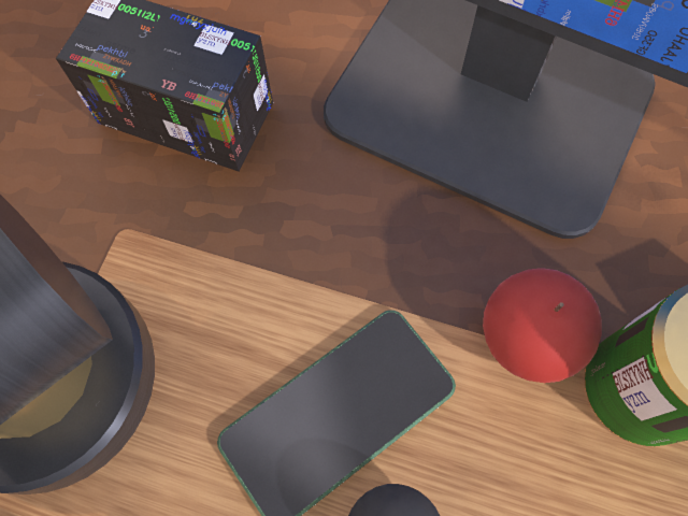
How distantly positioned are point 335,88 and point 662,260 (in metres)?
0.269

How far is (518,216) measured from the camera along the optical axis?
46.2 cm

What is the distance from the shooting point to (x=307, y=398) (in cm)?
41.4

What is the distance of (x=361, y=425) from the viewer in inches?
16.04

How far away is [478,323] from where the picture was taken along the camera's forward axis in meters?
0.441

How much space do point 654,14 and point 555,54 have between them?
14.7 centimetres

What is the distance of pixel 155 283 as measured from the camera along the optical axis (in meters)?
0.452

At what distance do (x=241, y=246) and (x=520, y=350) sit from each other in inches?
8.08

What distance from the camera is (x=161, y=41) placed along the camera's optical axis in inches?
17.04

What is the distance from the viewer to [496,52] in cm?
46.4

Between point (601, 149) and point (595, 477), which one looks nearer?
point (595, 477)

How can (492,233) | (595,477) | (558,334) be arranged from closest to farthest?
(558,334) < (595,477) < (492,233)

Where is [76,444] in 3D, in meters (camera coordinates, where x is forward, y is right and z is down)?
(0.379, -0.156, 0.109)

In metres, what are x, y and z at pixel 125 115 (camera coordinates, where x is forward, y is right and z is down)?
(0.470, -0.158, -0.103)

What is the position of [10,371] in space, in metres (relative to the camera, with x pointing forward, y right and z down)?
(0.287, -0.147, 0.050)

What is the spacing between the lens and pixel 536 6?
399mm

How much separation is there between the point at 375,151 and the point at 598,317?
196mm

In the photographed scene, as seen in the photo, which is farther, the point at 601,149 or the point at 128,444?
the point at 601,149

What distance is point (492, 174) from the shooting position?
471mm

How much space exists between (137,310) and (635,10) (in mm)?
359

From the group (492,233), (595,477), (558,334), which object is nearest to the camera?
(558,334)

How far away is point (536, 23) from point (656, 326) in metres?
0.204

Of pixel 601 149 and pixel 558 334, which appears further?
pixel 601 149
